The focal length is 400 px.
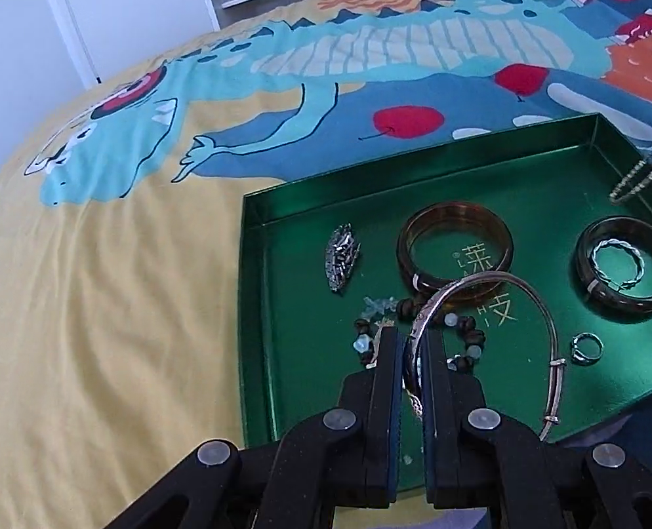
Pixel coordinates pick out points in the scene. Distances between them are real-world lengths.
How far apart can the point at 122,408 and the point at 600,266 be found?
0.34m

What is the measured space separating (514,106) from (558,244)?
0.549 feet

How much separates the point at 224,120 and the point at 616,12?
0.58 metres

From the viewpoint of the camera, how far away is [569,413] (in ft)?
0.57

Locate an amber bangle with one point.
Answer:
(456, 246)

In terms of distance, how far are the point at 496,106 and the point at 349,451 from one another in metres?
0.36

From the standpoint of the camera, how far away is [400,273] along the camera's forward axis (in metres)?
0.26

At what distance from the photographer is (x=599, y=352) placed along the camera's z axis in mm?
184

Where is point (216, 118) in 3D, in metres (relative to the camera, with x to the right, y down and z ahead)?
(-0.145, -0.179, 0.479)

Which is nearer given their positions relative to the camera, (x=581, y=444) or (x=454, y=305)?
(x=581, y=444)

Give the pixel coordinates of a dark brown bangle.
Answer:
(626, 263)

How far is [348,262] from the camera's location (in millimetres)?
266

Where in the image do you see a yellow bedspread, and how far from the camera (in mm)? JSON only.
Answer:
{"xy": [94, 311], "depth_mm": 314}

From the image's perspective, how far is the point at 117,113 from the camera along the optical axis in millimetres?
651

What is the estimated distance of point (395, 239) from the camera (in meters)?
0.28

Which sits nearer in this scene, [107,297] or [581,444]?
[581,444]

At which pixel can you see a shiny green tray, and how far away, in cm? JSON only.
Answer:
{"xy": [297, 206], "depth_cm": 31.2}

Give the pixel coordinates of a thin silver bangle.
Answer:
(533, 305)

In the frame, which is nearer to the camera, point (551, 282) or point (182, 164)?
point (551, 282)

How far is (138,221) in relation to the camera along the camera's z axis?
1.237 ft

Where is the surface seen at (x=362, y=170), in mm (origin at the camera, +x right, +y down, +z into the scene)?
(26, -70, 293)

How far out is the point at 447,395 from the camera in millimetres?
84
